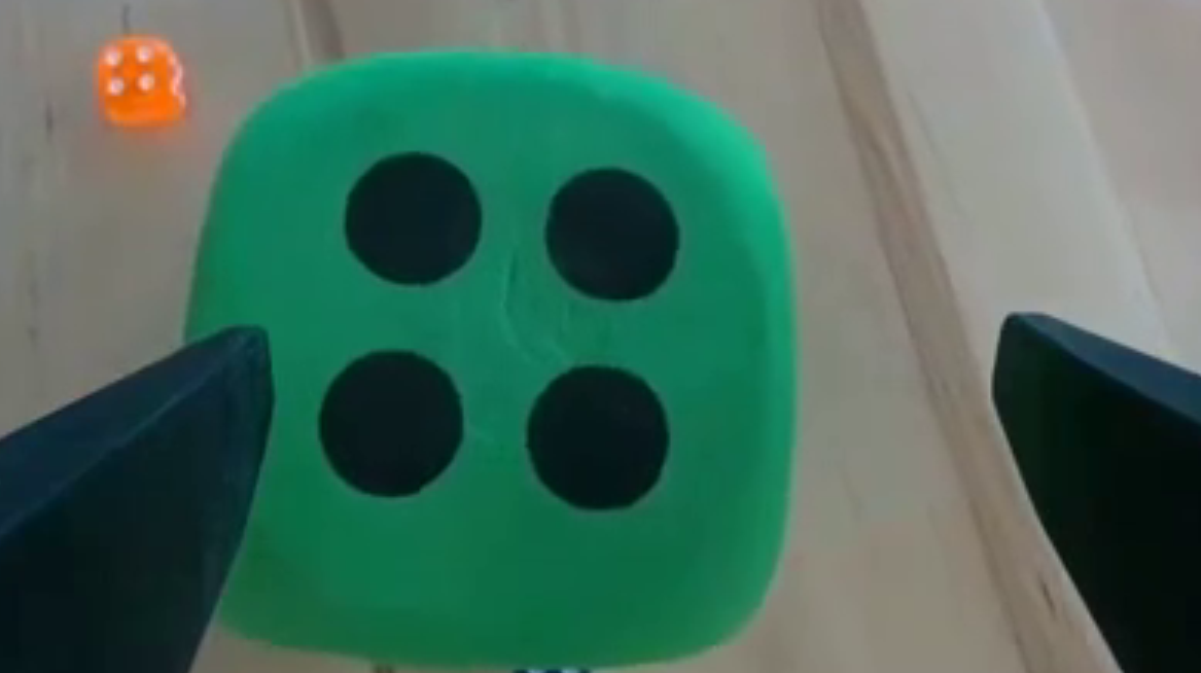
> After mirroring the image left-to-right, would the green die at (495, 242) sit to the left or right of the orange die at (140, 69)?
Left
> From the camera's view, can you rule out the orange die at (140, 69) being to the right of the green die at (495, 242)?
Yes
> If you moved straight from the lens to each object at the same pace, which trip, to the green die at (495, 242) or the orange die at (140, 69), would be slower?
The orange die
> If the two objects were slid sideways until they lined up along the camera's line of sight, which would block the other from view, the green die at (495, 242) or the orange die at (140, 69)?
The green die
